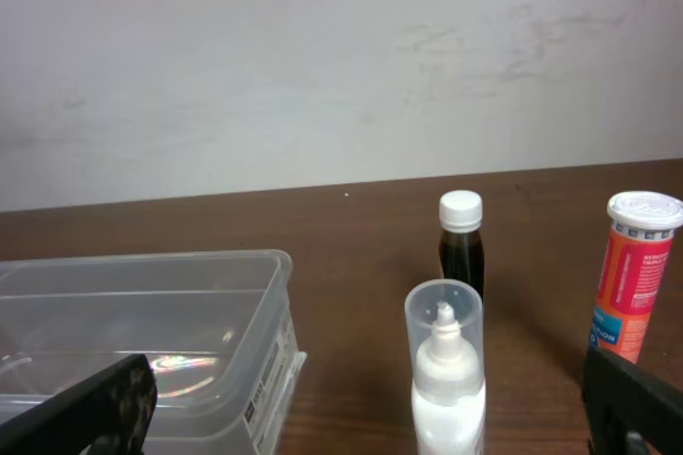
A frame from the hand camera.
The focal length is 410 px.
(1) Sweeping a ruler's edge top-to-bottom across the picture, which object does it meet first, the white bottle @ 449,373 or the small bottle @ 461,248?
Solution: The small bottle
(2) Someone says the white bottle @ 449,373 is farther from the camera than the small bottle @ 461,248. Are they right?
Solution: No
(3) Would nudging the white cap @ 461,202 a little to the right in the camera's view make the gap between the white cap @ 461,202 and the gripper smaller or larger?
Solution: Larger
